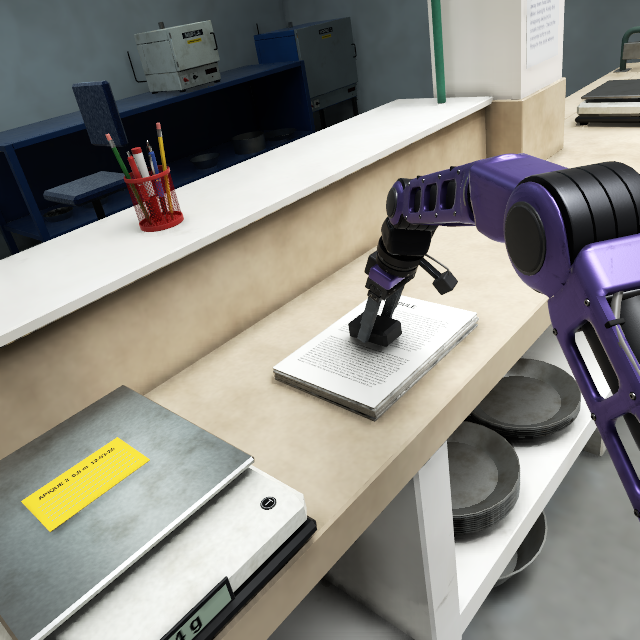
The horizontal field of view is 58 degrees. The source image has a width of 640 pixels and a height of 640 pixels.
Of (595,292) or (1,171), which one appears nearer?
(595,292)

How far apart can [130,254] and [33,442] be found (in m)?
0.344

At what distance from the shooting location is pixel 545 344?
182.5 centimetres

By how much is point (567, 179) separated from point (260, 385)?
25.25 inches

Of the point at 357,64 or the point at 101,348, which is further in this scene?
the point at 357,64

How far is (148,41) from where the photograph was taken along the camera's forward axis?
460.0 centimetres

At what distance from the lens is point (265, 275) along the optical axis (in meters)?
1.145

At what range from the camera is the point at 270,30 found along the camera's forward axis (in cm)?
633.1

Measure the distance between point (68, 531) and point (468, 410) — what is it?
585 millimetres

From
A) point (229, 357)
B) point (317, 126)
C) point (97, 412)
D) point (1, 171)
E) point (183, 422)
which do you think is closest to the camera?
point (183, 422)

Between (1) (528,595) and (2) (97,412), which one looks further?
(1) (528,595)

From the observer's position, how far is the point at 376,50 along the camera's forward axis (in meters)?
5.871

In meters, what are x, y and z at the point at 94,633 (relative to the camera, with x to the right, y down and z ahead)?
(-0.205, 0.285, 0.530)

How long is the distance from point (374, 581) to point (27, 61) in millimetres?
5001

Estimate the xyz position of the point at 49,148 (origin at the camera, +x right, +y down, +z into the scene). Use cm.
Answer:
(-213.6, -135.4, 459.9)

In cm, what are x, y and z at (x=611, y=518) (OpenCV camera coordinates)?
(85.4, 58.1, 170.5)

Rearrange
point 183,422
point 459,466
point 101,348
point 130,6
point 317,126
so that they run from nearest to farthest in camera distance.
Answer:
point 183,422, point 101,348, point 459,466, point 130,6, point 317,126

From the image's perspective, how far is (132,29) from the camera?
5206 mm

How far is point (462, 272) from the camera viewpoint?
1199mm

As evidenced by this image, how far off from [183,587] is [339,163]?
3.057ft

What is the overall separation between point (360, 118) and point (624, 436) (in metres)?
1.373

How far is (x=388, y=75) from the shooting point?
591.3 centimetres

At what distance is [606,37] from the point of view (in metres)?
4.491
